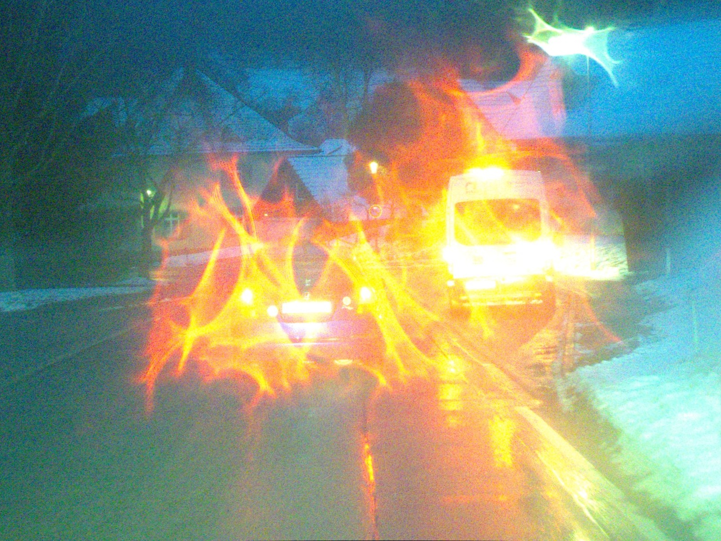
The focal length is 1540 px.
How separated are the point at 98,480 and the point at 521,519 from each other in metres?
3.42

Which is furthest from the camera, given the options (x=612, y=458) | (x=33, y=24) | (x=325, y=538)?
(x=33, y=24)

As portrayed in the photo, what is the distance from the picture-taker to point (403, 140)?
231 feet

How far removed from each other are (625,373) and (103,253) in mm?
38330

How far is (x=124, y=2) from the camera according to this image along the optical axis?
137 feet

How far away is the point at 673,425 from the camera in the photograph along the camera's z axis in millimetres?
10600

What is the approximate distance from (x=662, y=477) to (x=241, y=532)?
2.64m

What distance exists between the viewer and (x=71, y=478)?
10.7 m

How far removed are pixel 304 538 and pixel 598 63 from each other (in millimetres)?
65776

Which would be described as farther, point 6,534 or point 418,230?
point 418,230

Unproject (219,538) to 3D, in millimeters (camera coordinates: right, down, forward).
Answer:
(-737, 1391, 8079)

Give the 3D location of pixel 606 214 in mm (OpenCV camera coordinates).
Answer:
(10911, -2444, 68375)

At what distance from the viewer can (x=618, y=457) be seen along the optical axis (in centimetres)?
1054

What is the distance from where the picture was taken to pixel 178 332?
16.3 m

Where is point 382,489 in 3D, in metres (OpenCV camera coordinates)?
(0.14, 1.37, 9.71)

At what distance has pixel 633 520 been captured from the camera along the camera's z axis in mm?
8492

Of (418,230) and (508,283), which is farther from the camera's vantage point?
(418,230)

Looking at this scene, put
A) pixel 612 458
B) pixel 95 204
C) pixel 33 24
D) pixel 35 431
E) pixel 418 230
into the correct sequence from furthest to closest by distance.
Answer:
pixel 418 230 → pixel 95 204 → pixel 33 24 → pixel 35 431 → pixel 612 458

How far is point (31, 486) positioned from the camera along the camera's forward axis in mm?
10448

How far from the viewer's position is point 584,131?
70.4 metres

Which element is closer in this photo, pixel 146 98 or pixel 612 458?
pixel 612 458

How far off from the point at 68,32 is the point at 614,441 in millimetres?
32367

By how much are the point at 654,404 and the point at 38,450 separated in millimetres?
4804
